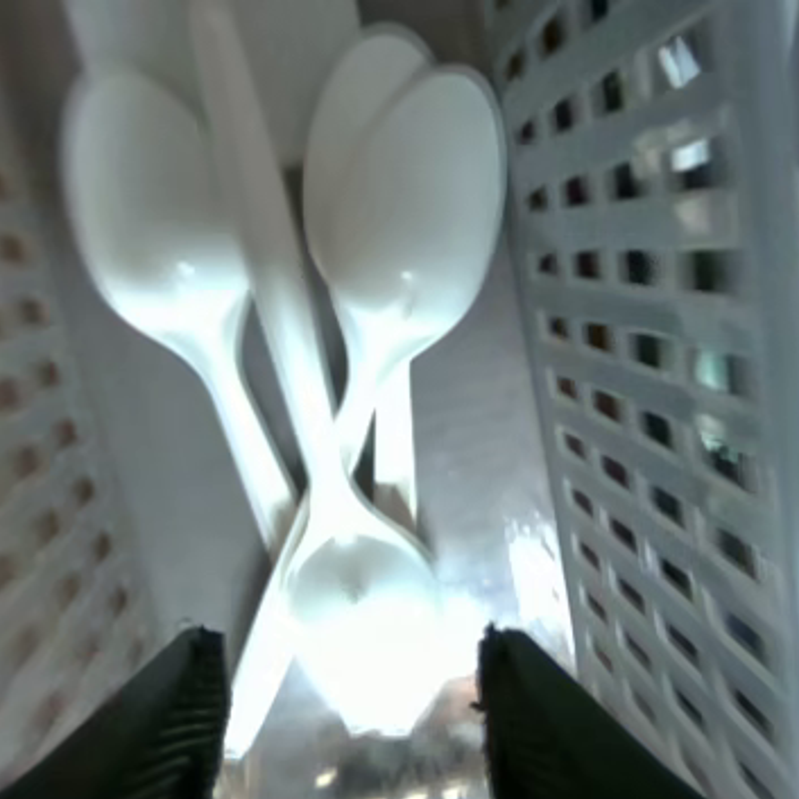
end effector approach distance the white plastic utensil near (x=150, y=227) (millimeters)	95
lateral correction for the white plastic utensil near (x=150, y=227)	left
